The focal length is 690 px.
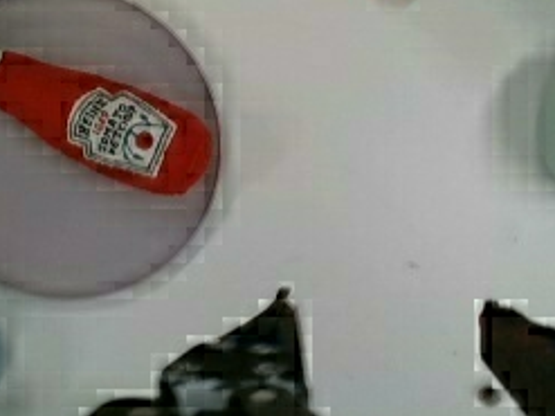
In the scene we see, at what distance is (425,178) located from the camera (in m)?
0.573

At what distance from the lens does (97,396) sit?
0.560m

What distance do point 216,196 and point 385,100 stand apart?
0.160 metres

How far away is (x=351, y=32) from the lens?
0.572 m

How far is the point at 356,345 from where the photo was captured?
56.7cm

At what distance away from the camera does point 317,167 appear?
0.570 metres

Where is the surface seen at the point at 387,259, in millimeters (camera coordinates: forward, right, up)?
(570, 90, -42)

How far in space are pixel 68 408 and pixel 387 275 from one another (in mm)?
280

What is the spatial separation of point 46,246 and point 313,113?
0.789 feet

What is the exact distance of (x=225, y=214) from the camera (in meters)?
0.566

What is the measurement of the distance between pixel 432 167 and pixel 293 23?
0.164 m

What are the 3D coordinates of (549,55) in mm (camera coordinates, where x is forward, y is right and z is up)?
(579, 224, 126)

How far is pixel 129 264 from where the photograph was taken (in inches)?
21.79

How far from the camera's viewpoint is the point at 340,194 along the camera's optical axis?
57.0 centimetres

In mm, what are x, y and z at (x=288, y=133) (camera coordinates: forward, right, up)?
(569, 9, 61)

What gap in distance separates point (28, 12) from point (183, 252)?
9.03 inches

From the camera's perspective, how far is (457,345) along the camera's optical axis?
0.569m

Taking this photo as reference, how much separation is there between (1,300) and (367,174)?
31.5cm
